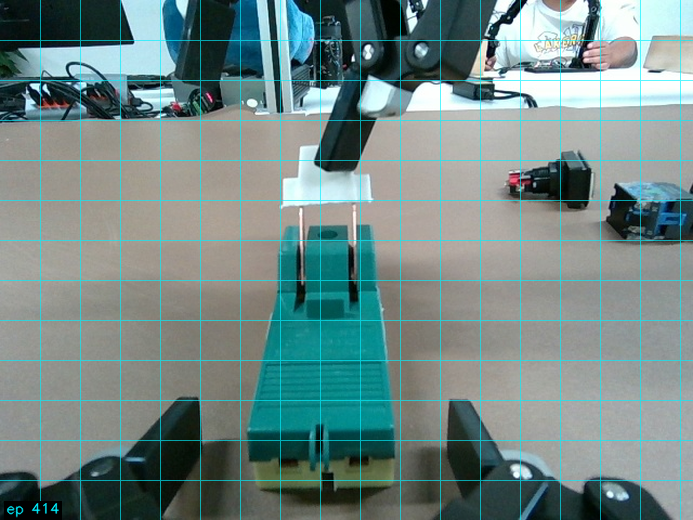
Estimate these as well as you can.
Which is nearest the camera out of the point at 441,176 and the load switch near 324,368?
load switch near 324,368
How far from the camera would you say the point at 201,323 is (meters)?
0.213
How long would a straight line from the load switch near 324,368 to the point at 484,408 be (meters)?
0.069
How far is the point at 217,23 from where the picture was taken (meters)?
0.265
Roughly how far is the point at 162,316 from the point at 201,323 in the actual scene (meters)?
0.023
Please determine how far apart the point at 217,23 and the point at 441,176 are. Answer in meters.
0.232
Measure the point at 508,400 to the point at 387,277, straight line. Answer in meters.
0.102
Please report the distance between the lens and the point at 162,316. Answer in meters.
0.218
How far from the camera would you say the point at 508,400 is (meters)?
0.166
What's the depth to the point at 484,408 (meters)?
0.163
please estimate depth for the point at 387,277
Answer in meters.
0.247
